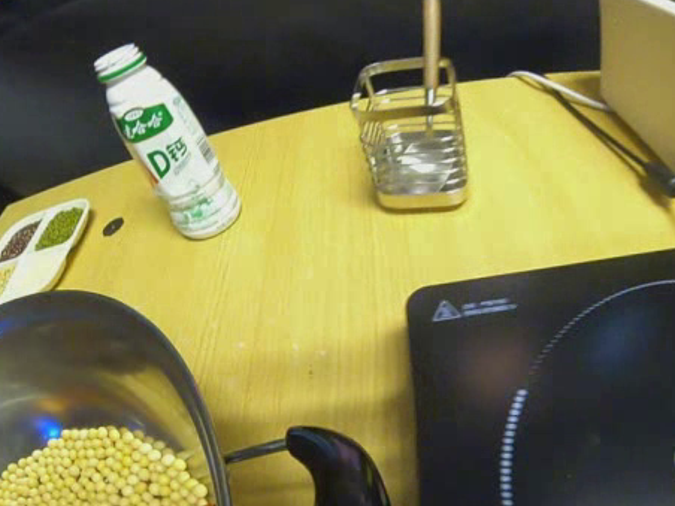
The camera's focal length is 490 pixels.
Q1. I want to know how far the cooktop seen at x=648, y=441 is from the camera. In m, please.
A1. The depth is 0.159 metres.

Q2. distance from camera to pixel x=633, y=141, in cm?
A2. Close to 38.1 centimetres.

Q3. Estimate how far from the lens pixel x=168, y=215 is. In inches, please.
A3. Looks like 18.8 inches.

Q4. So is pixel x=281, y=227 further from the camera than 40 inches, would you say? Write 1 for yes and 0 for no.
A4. 0

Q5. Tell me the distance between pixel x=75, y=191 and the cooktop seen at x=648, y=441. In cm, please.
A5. approx 69.1 centimetres

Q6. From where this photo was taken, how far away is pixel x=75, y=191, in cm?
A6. The camera is 59.7 centimetres from pixel x=75, y=191.

